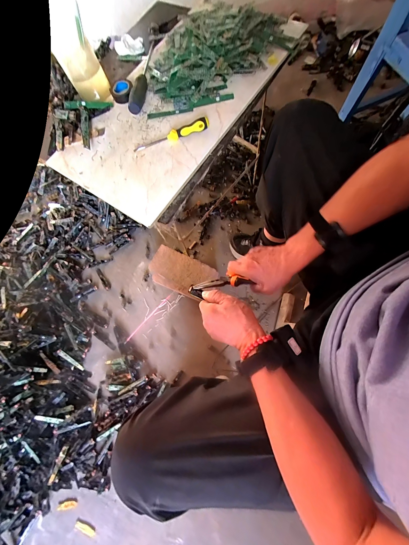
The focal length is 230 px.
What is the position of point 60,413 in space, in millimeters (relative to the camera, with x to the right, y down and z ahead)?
(-435, 427, 692)

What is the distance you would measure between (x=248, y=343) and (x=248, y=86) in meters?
0.516

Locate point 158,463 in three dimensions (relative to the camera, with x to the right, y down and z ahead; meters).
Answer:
(-0.055, 0.226, 0.271)

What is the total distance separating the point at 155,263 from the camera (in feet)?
2.536

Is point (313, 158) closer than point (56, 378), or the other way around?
point (313, 158)

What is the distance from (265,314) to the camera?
2.521 ft

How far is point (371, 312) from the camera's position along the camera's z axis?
0.269m

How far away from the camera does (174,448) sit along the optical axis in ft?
0.903

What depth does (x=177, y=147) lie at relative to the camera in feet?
1.497

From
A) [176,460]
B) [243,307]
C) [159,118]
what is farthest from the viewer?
[159,118]

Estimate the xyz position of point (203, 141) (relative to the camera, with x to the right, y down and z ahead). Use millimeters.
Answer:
(-1, -261, 457)

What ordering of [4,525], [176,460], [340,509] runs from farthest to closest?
[4,525] > [176,460] > [340,509]

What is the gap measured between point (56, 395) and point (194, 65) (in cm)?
94.3

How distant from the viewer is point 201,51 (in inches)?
18.50

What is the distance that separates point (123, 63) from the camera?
55.4cm

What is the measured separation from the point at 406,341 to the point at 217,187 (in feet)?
2.623

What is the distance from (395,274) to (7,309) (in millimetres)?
1012

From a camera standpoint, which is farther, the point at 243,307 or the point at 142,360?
the point at 142,360

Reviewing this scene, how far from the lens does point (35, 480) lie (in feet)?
2.116

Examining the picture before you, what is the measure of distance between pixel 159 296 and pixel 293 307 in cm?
47.1

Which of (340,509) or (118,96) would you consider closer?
(340,509)

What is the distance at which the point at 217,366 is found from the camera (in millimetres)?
732

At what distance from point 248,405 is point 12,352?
30.53 inches
